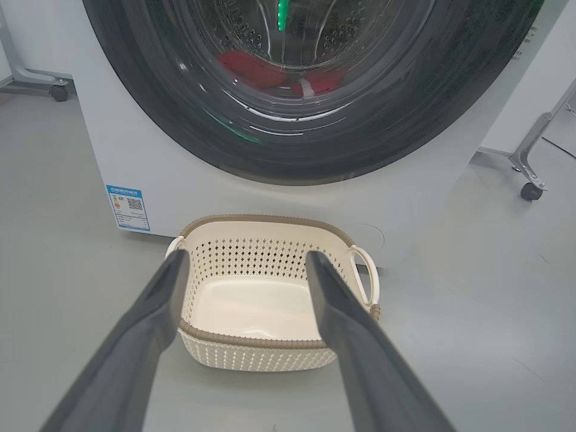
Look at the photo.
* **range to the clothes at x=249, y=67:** 44.0 centimeters.
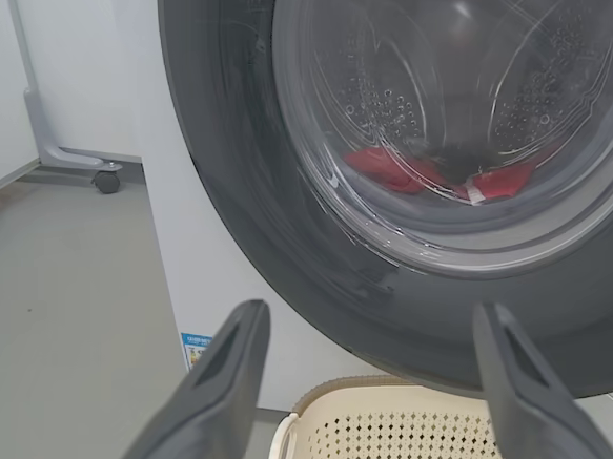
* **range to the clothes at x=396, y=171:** 53.7 centimeters.
